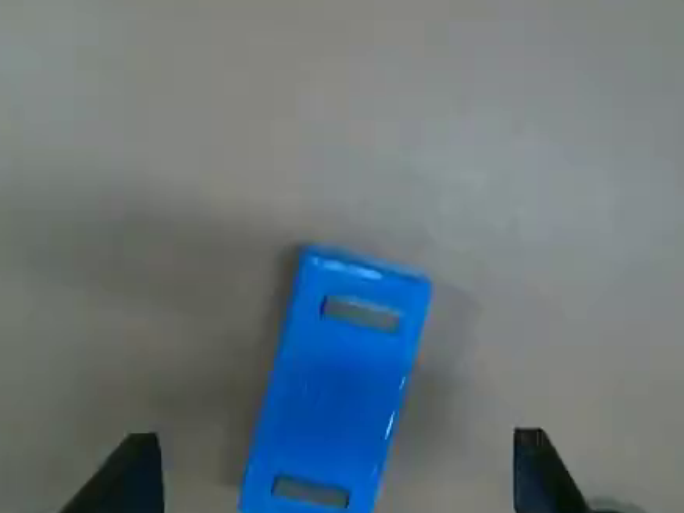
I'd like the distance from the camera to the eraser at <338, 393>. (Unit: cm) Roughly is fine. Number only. 23
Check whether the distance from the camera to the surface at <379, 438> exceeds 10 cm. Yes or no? Yes.
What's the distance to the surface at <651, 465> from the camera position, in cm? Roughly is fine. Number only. 27
